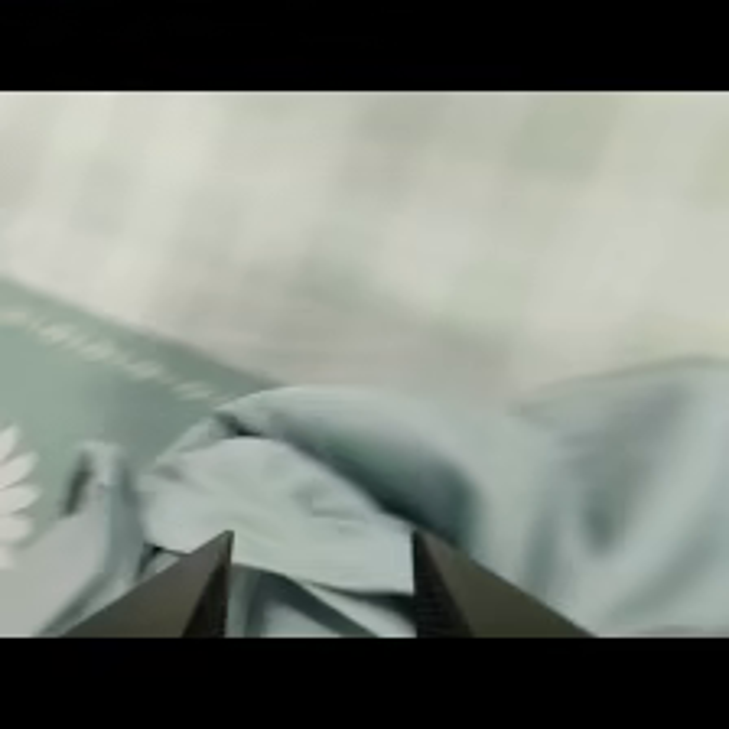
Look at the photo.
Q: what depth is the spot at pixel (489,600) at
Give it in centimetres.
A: About 14.8 cm.
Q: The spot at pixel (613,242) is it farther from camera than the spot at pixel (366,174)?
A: No.
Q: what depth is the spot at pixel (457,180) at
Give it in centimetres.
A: 32.8 cm, roughly.
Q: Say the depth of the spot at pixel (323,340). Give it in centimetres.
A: It's 34.7 cm away.
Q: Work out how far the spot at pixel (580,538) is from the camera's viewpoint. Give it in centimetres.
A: The camera is 29.1 cm from the spot at pixel (580,538).
